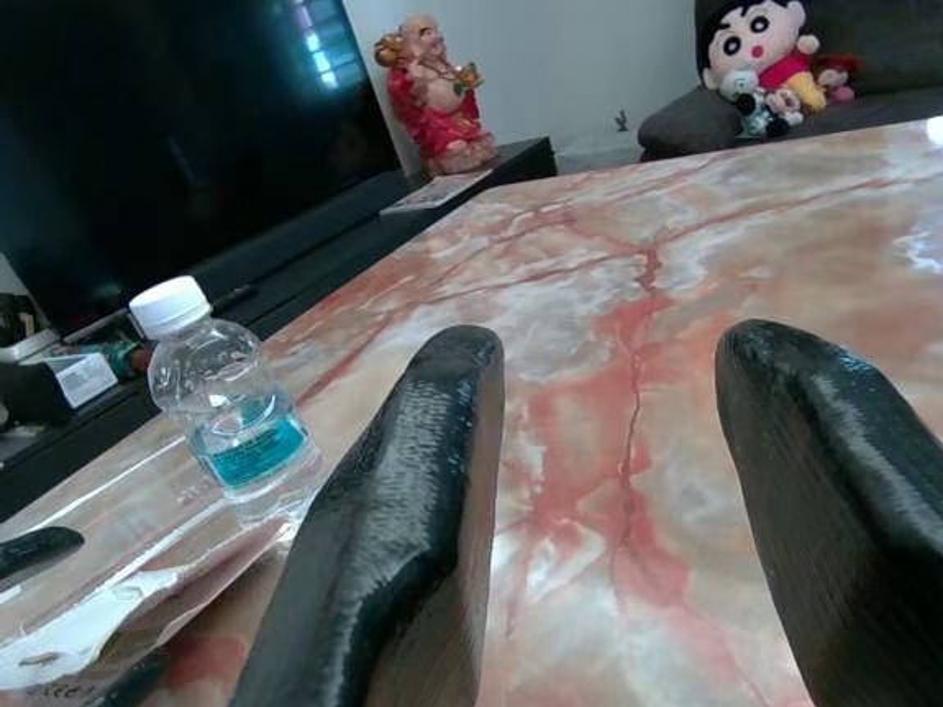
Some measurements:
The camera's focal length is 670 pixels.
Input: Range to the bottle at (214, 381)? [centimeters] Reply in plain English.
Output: Relative to the camera, the bottle at (214, 381) sits at a depth of 30.8 centimeters.
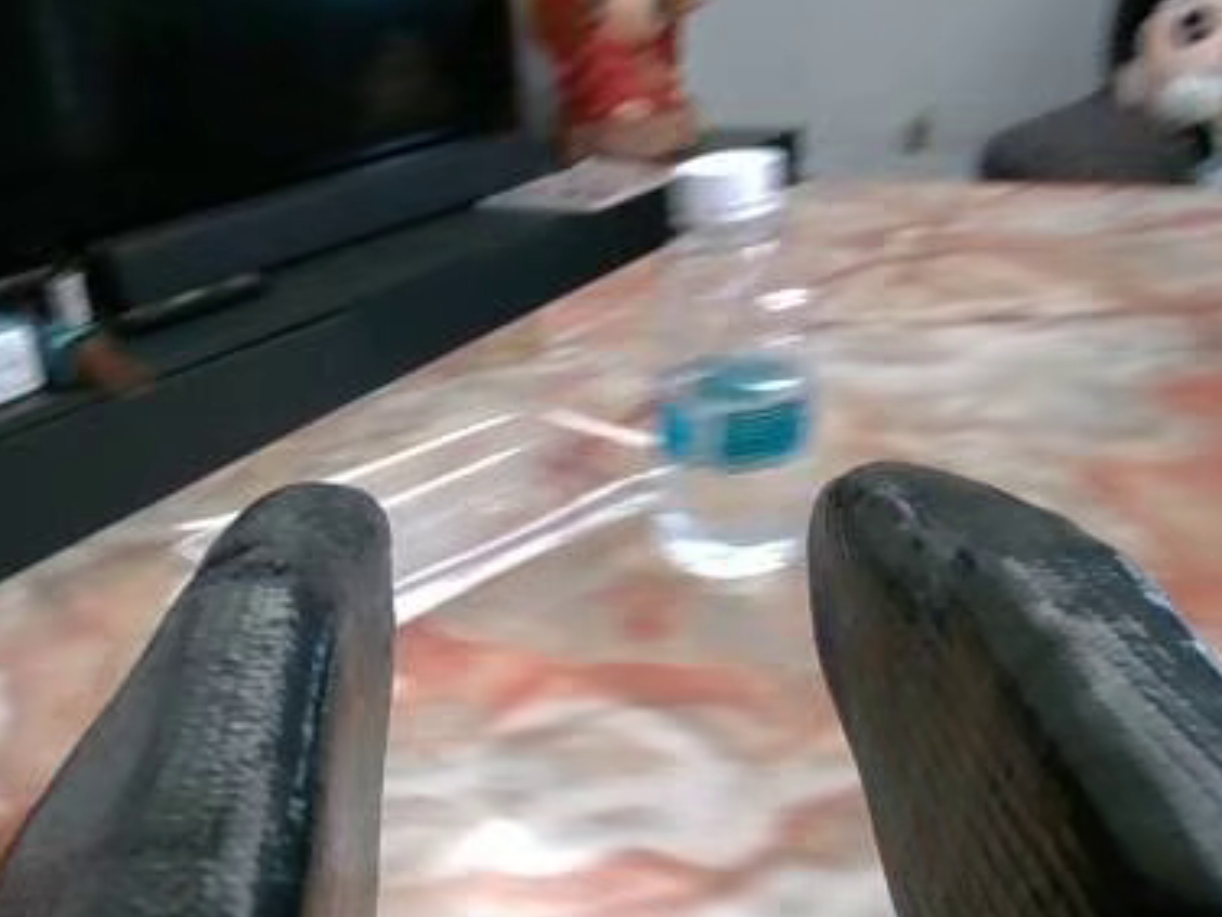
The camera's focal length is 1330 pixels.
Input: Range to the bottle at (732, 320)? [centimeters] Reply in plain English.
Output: Relative to the camera, the bottle at (732, 320) sits at a depth of 42.5 centimeters.
